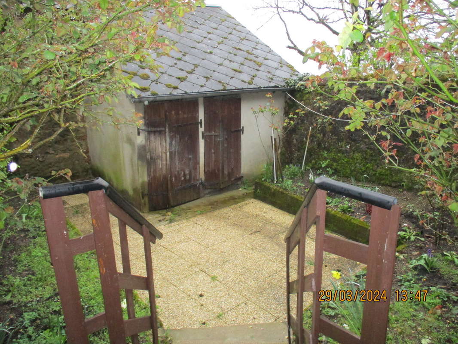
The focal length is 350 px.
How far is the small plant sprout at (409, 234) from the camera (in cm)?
433.6
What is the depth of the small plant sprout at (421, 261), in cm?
355.7
